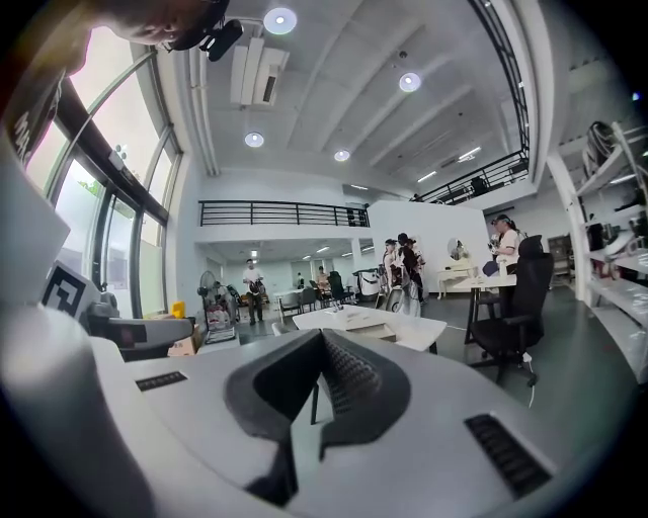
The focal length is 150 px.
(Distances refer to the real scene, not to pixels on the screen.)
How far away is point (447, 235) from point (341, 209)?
390.3 centimetres

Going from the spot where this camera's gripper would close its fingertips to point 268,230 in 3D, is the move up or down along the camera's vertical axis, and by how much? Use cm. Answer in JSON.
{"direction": "up", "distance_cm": 80.4}

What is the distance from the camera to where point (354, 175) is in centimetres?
620.9

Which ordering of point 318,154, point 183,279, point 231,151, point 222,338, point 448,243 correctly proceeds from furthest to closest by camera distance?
point 318,154
point 231,151
point 448,243
point 183,279
point 222,338

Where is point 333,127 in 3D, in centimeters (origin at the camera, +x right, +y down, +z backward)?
(31.1, -425.1, -421.4)

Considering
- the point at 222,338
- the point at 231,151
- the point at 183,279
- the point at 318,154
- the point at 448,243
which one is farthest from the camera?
the point at 318,154

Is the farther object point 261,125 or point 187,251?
point 261,125

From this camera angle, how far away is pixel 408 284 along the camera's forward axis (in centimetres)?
211.4

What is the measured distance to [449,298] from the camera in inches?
124.20

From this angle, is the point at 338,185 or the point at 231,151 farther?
the point at 338,185

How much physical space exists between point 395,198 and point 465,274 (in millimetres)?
5929

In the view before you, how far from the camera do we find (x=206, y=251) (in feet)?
14.874

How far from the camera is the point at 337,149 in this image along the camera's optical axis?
539.9cm

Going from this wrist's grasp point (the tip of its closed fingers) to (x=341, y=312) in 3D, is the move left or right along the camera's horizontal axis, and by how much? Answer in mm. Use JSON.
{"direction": "right", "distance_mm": 146}

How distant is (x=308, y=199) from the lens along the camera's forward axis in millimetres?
5363

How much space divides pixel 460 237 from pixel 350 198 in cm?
544.7

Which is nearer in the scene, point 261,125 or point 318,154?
point 261,125

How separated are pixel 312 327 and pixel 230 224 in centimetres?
439.3

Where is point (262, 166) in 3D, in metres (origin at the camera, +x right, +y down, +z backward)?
(-2.146, -3.083, -4.652)

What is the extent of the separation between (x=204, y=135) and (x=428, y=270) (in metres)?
7.083

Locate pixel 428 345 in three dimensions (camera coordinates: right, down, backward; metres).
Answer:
(0.465, 0.406, -0.539)

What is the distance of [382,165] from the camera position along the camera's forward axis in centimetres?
618.5

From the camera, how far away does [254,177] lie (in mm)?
4580

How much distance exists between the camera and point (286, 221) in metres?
4.917

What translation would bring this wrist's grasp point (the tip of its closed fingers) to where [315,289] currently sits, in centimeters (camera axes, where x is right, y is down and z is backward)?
(-23.9, 91.7, -400.3)

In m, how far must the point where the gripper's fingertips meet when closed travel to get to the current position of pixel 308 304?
3.848

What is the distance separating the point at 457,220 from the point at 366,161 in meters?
4.703
